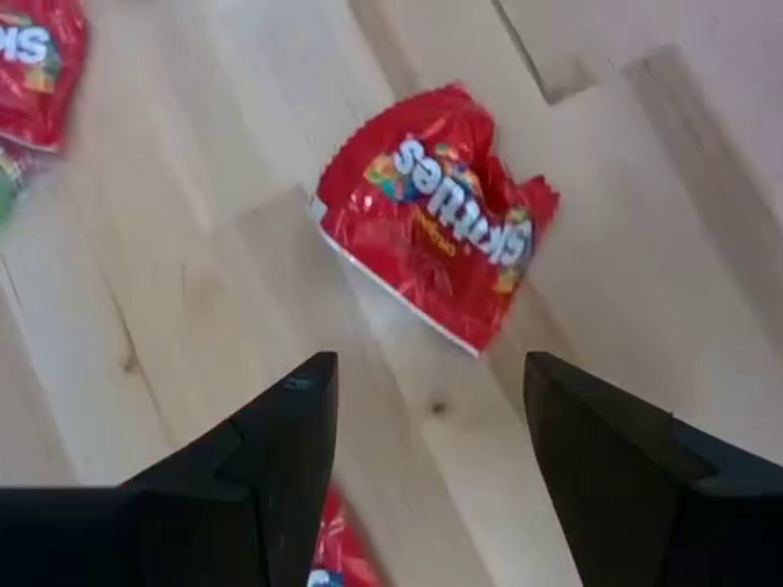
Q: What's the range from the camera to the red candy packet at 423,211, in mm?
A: ~165 mm
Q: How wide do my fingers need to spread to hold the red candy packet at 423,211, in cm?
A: ~7.0 cm
